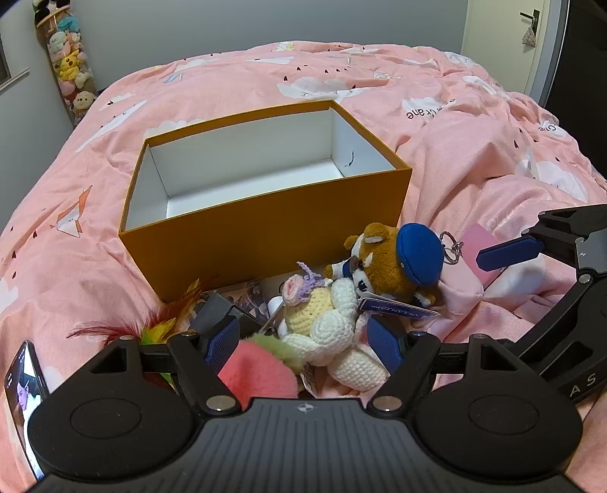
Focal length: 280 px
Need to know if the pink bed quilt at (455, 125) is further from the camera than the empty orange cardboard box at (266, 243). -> yes
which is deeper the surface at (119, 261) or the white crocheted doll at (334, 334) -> The surface at (119, 261) is further away.
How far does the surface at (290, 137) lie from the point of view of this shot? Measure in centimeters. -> Close to 42.8cm.
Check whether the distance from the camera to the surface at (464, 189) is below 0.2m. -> no
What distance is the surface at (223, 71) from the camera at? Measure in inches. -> 22.4in from the camera.
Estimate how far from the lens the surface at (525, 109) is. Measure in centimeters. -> The surface at (525, 109) sits about 54.2cm away.
